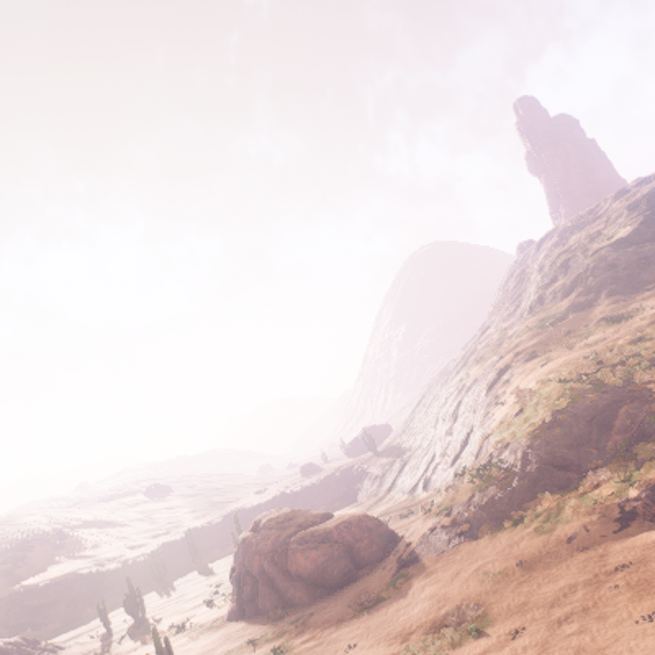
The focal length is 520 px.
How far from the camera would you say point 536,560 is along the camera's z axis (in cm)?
2032

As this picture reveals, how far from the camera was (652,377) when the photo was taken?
28.4 metres

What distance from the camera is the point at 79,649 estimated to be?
134ft

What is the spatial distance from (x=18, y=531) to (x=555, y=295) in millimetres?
80982

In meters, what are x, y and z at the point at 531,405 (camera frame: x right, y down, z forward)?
(12.35, 4.73, 31.71)

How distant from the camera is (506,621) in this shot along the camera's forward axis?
17.4 metres

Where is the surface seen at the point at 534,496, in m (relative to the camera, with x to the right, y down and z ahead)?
(9.99, 8.18, 25.30)

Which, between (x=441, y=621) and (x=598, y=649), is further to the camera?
(x=441, y=621)

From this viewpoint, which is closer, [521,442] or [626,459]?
[626,459]

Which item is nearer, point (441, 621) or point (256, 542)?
point (441, 621)

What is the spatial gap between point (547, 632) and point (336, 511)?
53110 mm

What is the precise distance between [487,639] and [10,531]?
83.1 meters

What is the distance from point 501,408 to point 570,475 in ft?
36.4

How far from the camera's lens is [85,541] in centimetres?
7617

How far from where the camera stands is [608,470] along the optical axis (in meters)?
23.8

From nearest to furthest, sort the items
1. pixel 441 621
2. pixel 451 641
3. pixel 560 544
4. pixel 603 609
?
pixel 603 609 → pixel 451 641 → pixel 441 621 → pixel 560 544

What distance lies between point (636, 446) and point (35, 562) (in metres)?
74.4

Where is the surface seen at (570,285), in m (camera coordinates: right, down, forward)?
(25.54, -4.35, 54.79)

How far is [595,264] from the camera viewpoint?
5356 cm

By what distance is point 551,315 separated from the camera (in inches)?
2008

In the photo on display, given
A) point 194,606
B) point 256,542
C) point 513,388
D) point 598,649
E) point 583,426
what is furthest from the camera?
point 194,606

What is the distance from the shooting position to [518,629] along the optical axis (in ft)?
54.5

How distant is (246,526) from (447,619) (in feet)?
193
